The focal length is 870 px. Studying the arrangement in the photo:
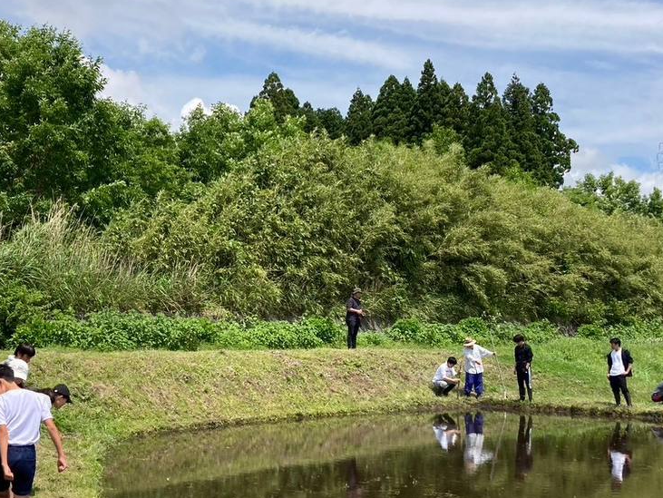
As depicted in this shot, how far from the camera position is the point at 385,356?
2215cm

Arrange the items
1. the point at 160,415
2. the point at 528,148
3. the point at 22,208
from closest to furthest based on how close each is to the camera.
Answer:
the point at 160,415 < the point at 22,208 < the point at 528,148

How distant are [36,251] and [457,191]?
16530 mm

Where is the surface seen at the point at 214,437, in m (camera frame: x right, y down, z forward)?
(-2.10, 3.38, 15.27)

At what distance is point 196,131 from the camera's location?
147ft

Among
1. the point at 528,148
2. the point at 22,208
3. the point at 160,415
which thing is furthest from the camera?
the point at 528,148

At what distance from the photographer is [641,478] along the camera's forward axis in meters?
12.3

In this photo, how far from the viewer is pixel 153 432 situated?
50.1ft

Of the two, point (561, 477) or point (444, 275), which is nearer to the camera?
point (561, 477)

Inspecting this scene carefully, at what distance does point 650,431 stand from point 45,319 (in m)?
12.6

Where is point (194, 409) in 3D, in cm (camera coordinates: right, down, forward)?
(-268, 314, 1670)

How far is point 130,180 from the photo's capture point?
35.6 metres

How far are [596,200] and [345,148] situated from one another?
25.7 meters

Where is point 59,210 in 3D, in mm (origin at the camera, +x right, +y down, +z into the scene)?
(-7511, -1047, 23809)

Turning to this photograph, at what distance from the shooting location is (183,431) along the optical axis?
15.7 m

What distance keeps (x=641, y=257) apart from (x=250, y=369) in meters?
25.2

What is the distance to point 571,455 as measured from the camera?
14.1 metres

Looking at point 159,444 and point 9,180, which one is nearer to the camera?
point 159,444

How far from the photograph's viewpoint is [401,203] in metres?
30.6

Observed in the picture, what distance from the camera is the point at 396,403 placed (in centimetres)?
2019

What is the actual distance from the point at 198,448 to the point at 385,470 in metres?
3.36

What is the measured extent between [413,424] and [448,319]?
537 inches
